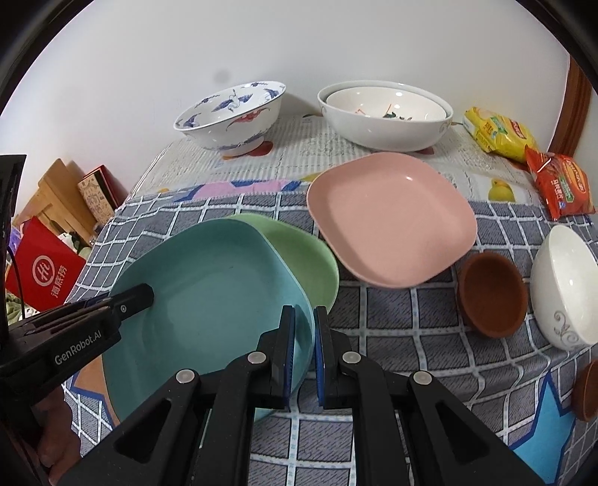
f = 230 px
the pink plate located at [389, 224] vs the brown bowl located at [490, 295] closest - The brown bowl.
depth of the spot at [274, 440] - 121 mm.
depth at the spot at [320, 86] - 336 mm.
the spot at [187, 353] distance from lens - 138 mm.
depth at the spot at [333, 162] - 276 mm.
